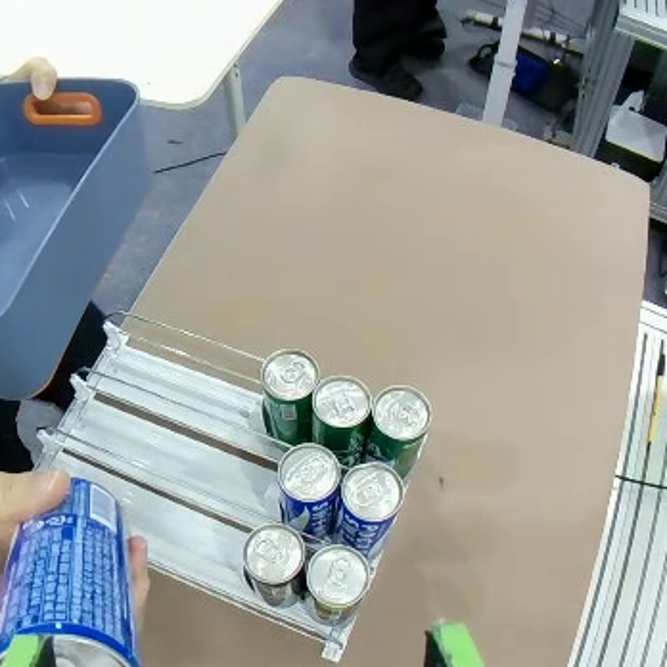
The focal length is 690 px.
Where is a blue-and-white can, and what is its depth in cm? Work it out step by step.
Position in the image: (374, 489)
Edges: (341, 495), (393, 518)
Size in pixels = √((393 − 341)² + (518 − 495)²) = 57 px
Actual size ≈ 4.7 cm
Depth = focal length × actual size ÷ size in pixels = 690 × 4.7 ÷ 57 = 56.9 cm
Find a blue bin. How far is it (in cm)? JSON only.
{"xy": [50, 263], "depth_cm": 47.9}
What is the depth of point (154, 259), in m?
2.029
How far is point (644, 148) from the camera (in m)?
1.712
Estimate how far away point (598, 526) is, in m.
0.667
